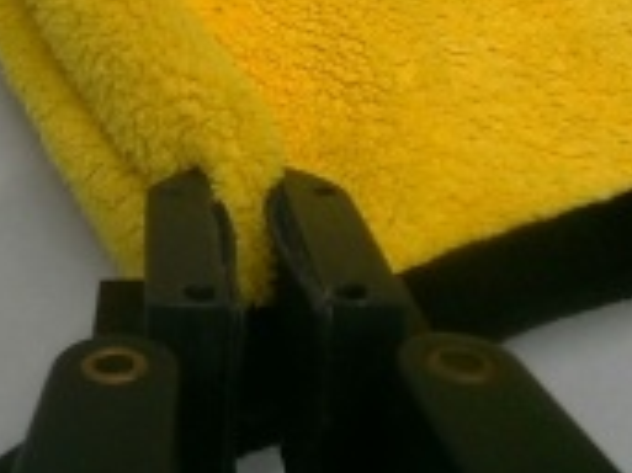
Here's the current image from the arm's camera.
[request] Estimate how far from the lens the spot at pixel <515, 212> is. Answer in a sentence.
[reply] The spot at pixel <515, 212> has a depth from the camera of 0.119 m.
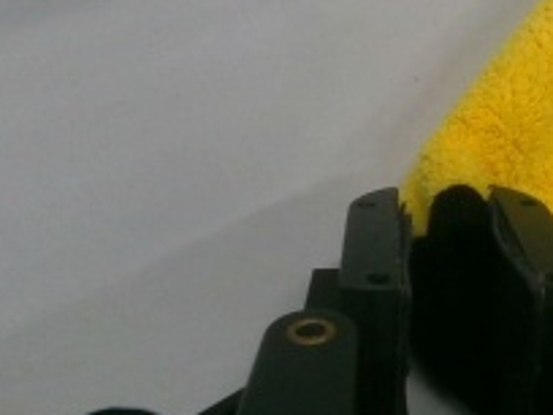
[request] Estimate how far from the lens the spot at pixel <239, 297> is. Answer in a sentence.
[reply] The spot at pixel <239, 297> has a depth from the camera of 0.112 m.
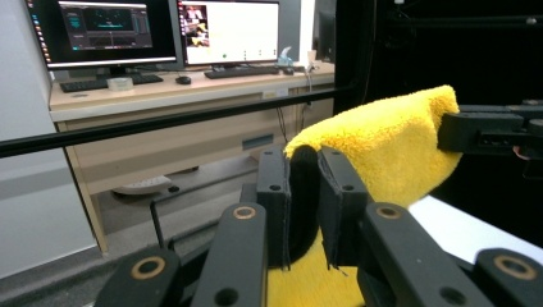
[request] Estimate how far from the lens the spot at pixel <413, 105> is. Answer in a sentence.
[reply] The spot at pixel <413, 105> has a depth from the camera of 0.162 m.
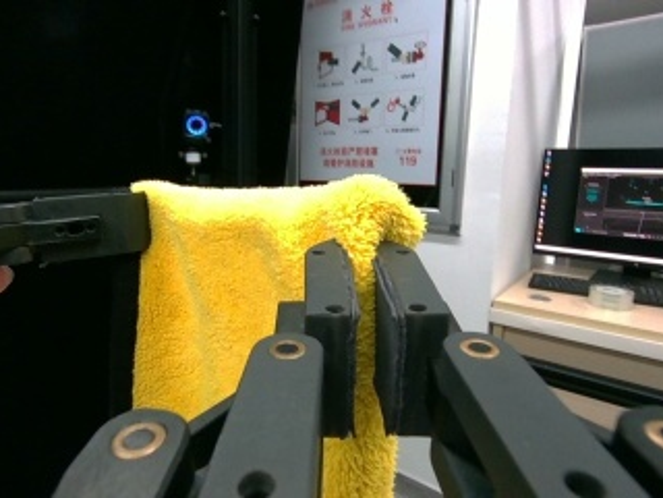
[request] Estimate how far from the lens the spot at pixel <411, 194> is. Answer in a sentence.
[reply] The spot at pixel <411, 194> has a depth from the camera of 1.329 m.
